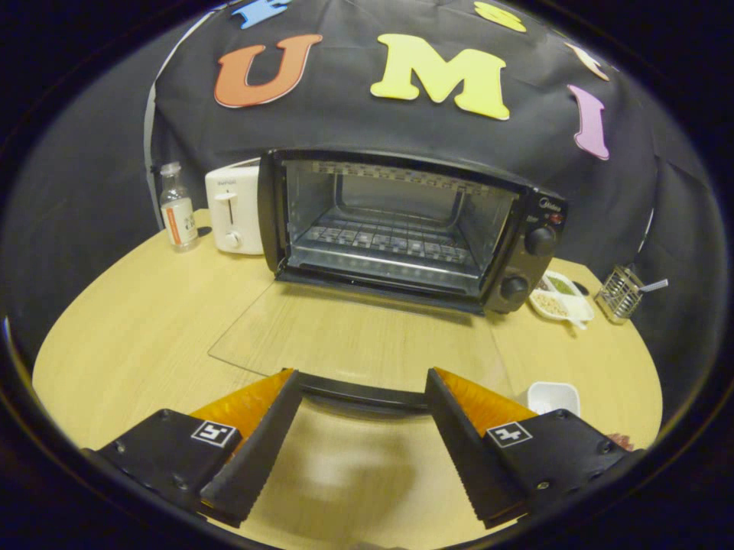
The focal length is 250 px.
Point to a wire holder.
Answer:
(620, 292)

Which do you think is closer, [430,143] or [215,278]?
[215,278]

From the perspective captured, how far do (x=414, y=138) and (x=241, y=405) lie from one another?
633 millimetres

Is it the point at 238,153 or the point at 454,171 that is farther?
the point at 238,153

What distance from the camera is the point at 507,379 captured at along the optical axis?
0.216 meters

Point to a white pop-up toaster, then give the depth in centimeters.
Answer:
(234,210), 32.7 centimeters

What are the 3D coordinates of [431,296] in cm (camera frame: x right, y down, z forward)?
(8.1, 3.1, 30.1)

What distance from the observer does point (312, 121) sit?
48.7cm

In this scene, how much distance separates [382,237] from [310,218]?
0.115 meters

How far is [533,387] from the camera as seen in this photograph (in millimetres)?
164

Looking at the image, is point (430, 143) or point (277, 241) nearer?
point (277, 241)

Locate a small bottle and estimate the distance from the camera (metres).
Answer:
(178,208), 0.337 metres

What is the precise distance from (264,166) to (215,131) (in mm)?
525

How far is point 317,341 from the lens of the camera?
25.3cm

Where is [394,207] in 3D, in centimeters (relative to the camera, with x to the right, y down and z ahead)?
(5.5, -15.5, 47.2)

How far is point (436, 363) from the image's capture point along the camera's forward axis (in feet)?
0.781

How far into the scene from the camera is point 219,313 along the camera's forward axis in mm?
270

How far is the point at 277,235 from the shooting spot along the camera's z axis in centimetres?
27.9

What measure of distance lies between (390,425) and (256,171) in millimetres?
388

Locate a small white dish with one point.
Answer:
[553,396]

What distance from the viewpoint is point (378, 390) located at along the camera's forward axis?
0.168 metres

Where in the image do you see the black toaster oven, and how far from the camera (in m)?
(406,229), 0.415 m
